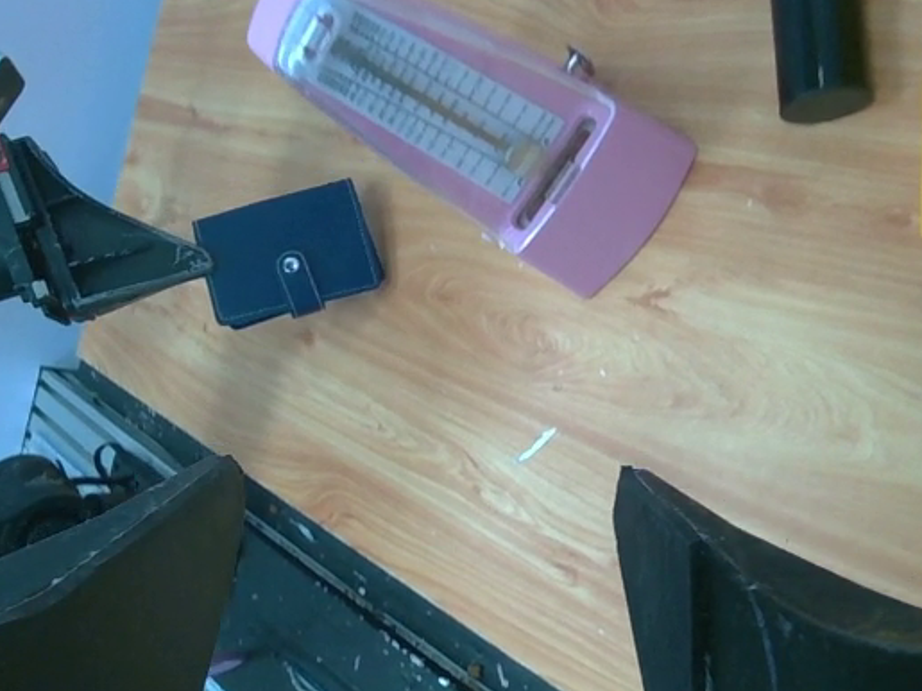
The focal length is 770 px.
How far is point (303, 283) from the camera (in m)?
0.478
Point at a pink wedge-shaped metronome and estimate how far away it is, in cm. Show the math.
Pixel: (475, 120)
Endpoints: (408, 175), (510, 40)
Span in the image = sqrt((510 - 408)^2 + (175 - 40)^2) = 169 px
Actual span: about 6.6 cm
Distance from the camera = focal length * actual span / span in the image = 770 * 6.6 / 169 = 30.1 cm
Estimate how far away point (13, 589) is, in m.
0.085
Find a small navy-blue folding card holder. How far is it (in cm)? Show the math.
Pixel: (242, 264)
Endpoints: (208, 277), (371, 234)
Span in the image = sqrt((371 - 208)^2 + (277 - 234)^2) = 169 px
Actual span: about 10.4 cm
Distance from the camera = focal length * actual span / span in the image = 770 * 10.4 / 169 = 47.4 cm
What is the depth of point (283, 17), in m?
0.260
